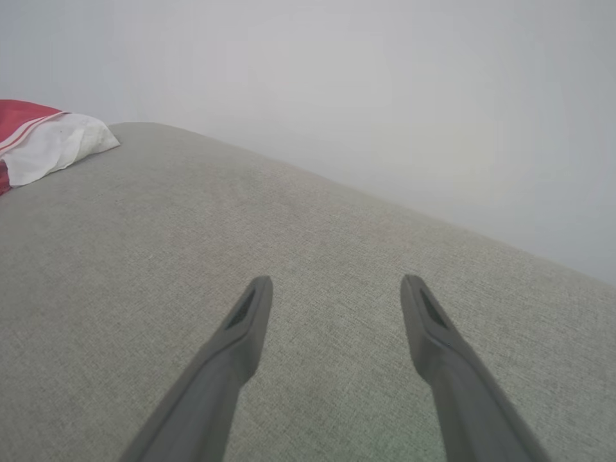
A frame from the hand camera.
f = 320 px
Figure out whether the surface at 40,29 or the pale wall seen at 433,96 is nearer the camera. The pale wall seen at 433,96
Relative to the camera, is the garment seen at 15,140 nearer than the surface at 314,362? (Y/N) N
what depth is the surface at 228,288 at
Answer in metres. Approximately 0.231m
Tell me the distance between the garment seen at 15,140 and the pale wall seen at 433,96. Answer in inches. Approximately 19.7in
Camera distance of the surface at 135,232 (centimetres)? Approximately 28.4cm
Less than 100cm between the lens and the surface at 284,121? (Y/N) Y
